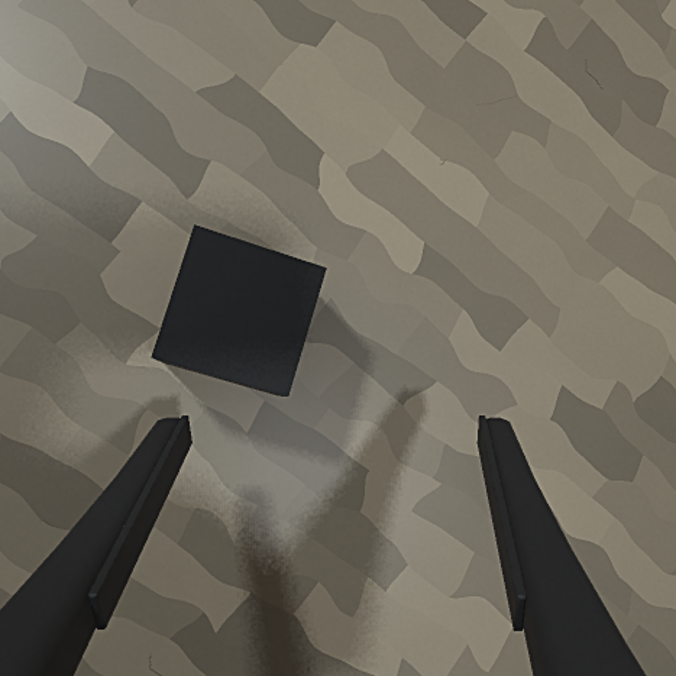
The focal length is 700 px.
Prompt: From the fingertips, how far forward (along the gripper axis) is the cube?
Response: 1.2 cm forward.

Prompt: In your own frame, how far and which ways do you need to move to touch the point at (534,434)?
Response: Shift 4.2 cm to the right, 2.3 cm down and 3.5 cm forward.

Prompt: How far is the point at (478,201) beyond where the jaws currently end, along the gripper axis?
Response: Roughly 5.8 cm ahead of the tips.

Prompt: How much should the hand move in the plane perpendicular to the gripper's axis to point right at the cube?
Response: Approximately 1.7 cm to the left and 1.6 cm up.

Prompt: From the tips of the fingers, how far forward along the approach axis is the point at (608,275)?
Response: Around 5.7 cm forward.

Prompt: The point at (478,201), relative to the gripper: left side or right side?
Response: From what I can see, right.

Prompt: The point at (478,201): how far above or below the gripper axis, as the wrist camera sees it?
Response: Shift 2.4 cm up to line up.

